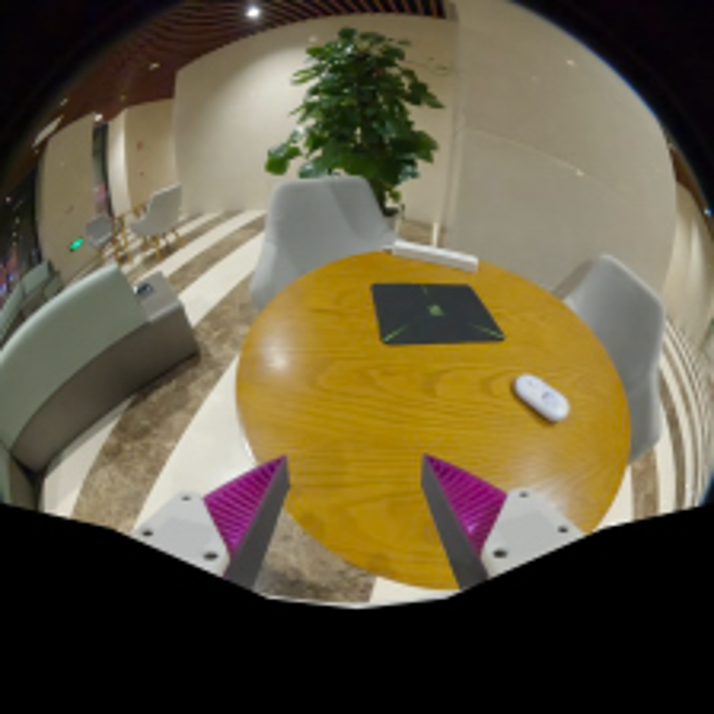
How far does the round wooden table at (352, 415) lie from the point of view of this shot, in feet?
The round wooden table at (352, 415) appears at a camera distance of 1.2 feet.
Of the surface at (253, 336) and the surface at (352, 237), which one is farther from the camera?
In this photo, of the surface at (352, 237) and the surface at (253, 336), the more distant one is the surface at (352, 237).
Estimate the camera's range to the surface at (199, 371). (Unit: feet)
The surface at (199, 371) appears at a camera distance of 4.7 feet.
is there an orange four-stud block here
nope
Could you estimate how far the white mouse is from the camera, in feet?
The white mouse appears at a camera distance of 1.2 feet.
